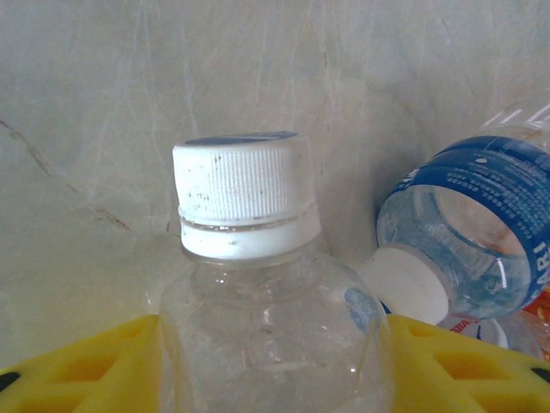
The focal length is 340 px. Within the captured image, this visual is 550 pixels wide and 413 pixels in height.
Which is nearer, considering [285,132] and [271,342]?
[271,342]

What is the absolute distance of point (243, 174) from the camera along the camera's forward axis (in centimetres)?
7.4

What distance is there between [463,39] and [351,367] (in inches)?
6.80

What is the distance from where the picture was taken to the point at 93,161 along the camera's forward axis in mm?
83

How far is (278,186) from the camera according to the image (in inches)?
3.01

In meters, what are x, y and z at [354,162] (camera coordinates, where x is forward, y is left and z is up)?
(0.139, -0.035, 0.019)

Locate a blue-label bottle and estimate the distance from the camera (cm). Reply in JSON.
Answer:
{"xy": [481, 232], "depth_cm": 11.1}

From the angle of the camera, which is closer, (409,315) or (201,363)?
(201,363)

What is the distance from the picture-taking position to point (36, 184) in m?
0.077

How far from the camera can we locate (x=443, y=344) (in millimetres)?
72

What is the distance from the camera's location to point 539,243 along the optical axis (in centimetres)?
10.6

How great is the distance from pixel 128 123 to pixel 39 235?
0.112 feet

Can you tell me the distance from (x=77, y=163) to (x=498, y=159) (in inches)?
5.36

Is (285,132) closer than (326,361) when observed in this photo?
No

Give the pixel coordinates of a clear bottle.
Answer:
(257, 327)

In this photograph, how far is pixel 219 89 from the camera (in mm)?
99

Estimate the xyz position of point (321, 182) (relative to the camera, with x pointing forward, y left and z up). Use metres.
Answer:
(0.130, -0.020, 0.010)

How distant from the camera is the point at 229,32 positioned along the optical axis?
0.318 feet

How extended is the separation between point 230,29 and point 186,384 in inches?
3.71
